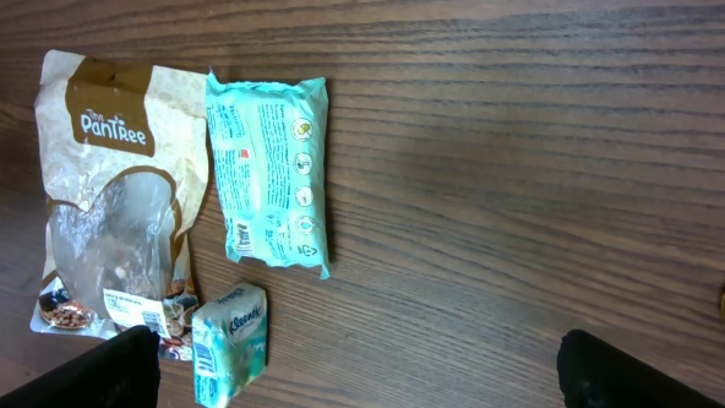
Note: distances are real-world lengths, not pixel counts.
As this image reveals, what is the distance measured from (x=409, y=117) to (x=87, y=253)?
262 mm

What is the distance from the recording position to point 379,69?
0.227 meters

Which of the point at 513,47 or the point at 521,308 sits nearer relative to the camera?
the point at 513,47

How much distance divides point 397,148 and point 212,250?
0.165 m

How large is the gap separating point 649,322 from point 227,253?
0.854 ft

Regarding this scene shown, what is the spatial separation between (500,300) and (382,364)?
0.097m

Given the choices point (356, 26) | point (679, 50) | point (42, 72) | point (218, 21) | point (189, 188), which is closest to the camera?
point (679, 50)

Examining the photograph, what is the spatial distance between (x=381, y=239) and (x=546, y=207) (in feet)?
0.325

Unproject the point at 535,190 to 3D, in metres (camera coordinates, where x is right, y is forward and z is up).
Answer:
(0.096, 0.217, 0.007)

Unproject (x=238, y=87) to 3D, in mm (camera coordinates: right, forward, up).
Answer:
(-72, 232, 68)

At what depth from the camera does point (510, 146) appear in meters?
0.215

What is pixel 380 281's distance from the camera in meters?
0.262

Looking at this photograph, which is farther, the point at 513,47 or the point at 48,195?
the point at 48,195

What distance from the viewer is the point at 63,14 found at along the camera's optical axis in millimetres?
289

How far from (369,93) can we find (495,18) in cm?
7.8

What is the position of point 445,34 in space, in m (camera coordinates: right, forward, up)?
(0.045, 0.211, 0.091)

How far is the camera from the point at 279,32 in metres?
0.240

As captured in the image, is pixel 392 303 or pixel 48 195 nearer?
pixel 392 303

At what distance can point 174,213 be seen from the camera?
0.280 m

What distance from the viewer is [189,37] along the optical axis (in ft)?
0.856

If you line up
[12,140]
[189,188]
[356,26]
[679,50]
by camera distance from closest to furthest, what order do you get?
[679,50] → [356,26] → [189,188] → [12,140]

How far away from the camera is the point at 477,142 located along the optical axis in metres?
0.220

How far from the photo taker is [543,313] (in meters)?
0.233
